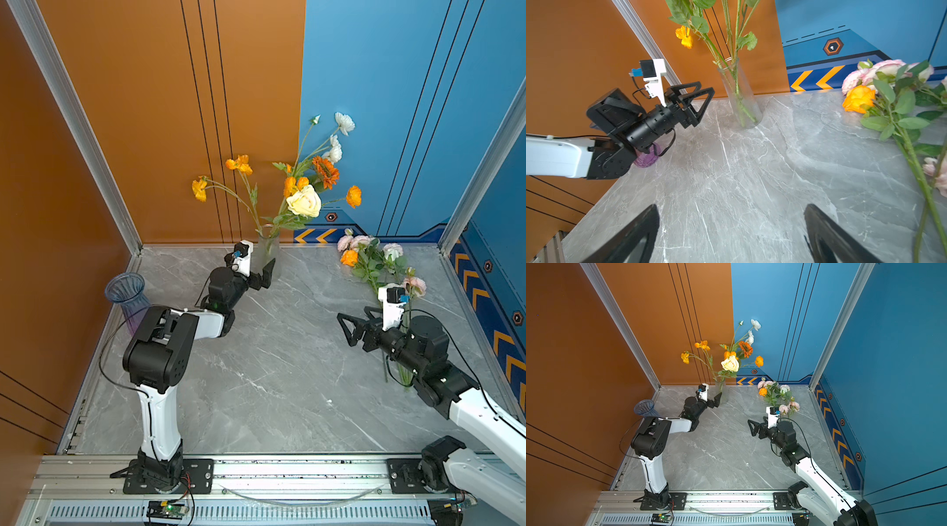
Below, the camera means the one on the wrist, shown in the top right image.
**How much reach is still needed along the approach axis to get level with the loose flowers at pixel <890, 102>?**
19.3 centimeters.

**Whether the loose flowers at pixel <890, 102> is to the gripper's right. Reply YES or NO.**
YES.

